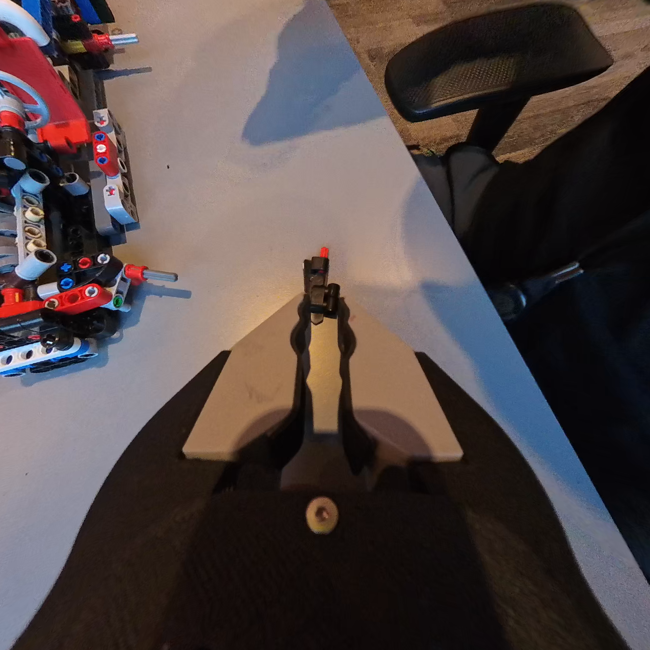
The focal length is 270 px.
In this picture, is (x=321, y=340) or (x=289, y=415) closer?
(x=289, y=415)

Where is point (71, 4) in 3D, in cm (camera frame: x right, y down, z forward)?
(-15.6, -19.7, 16.8)

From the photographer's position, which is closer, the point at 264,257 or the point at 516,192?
the point at 264,257

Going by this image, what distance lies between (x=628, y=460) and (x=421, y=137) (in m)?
1.261

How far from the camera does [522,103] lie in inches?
12.23

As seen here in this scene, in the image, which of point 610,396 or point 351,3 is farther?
point 351,3

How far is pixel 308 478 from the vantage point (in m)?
0.134

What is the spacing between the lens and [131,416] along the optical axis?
13.4cm

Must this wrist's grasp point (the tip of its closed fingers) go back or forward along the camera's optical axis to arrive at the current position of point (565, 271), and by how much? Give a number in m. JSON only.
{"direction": "forward", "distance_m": 0.024}

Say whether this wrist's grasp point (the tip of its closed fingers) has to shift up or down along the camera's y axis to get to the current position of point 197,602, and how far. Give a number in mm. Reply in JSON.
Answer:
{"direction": "down", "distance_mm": 56}

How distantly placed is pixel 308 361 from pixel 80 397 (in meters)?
0.113

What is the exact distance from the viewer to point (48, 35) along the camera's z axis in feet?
0.439

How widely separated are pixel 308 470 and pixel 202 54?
286 millimetres

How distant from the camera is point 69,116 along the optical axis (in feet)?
0.476

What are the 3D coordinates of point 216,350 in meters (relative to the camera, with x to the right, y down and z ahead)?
(-0.058, 0.014, 0.146)

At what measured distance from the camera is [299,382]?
3.31 inches

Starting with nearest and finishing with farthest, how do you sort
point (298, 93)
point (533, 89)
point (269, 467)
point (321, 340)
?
point (269, 467), point (321, 340), point (298, 93), point (533, 89)

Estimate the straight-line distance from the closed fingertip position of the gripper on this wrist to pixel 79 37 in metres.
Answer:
0.219

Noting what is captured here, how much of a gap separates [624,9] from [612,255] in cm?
245.0

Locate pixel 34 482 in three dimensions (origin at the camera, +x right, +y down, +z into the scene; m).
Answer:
(-0.132, 0.072, 0.124)

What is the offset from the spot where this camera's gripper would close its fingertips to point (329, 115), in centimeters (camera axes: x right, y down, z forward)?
(0.3, -13.3, 4.0)

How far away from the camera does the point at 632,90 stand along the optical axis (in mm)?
165

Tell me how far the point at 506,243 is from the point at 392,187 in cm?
10.6

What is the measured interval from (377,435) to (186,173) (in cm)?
19.0

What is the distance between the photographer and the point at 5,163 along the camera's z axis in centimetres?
11.2

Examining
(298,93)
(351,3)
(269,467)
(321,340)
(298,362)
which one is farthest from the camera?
(351,3)

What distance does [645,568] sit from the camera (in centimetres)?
19.4
